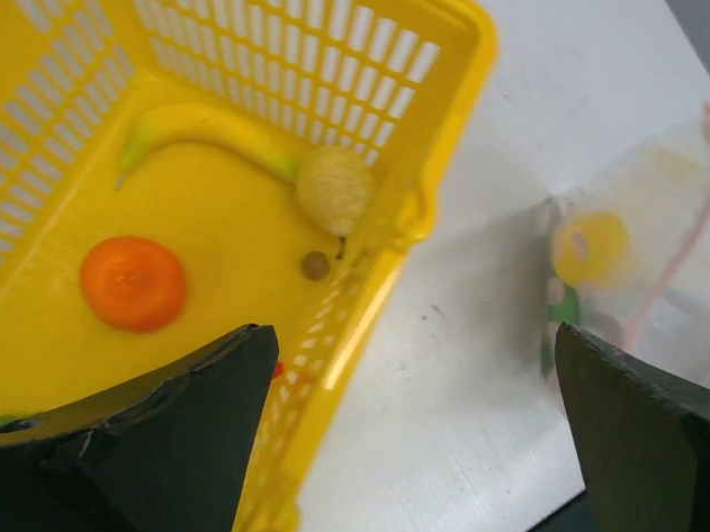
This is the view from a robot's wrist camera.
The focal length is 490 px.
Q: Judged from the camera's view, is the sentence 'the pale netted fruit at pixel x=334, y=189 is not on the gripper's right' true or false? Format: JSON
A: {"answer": "true"}
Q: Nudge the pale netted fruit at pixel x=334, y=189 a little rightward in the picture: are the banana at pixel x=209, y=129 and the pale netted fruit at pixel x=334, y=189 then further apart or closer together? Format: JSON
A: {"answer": "further apart"}
